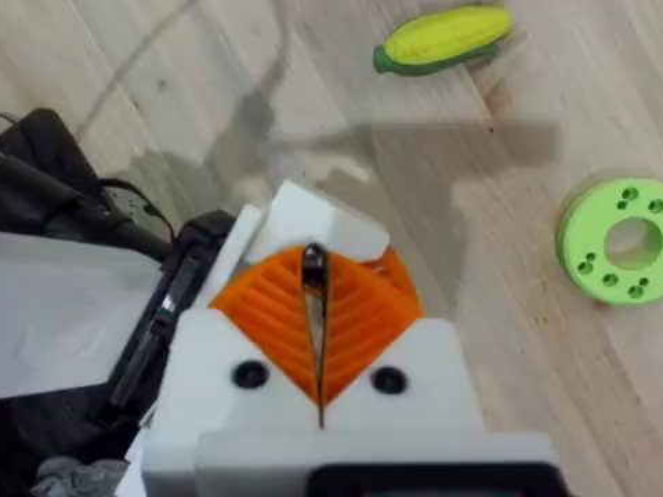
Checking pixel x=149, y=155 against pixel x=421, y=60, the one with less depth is pixel x=421, y=60.
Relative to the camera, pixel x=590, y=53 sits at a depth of 357mm.
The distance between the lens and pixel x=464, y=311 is 400mm.
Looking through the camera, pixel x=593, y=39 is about 355mm away.
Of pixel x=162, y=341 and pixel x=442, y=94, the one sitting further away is pixel x=442, y=94.
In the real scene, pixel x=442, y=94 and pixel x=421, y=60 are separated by 40mm, point to point.
